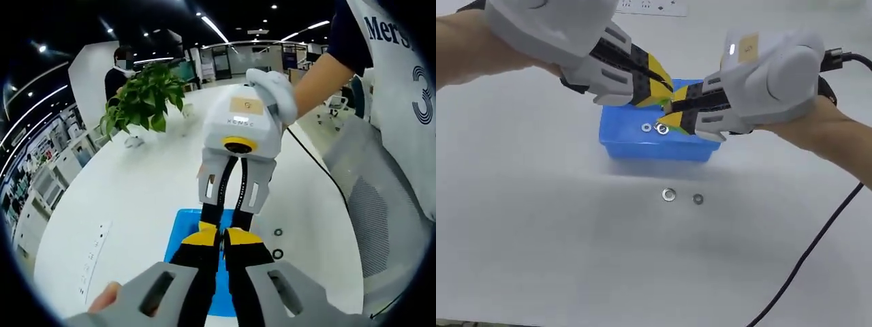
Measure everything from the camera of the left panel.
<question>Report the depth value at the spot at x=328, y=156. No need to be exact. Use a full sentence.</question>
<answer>The distance from the camera to the spot at x=328, y=156 is 0.33 m.</answer>
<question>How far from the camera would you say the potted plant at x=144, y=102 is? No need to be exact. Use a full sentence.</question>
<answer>The potted plant at x=144, y=102 sits 0.42 m from the camera.</answer>
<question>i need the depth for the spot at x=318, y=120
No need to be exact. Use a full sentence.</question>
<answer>The range from the camera to the spot at x=318, y=120 is 2.05 m.</answer>
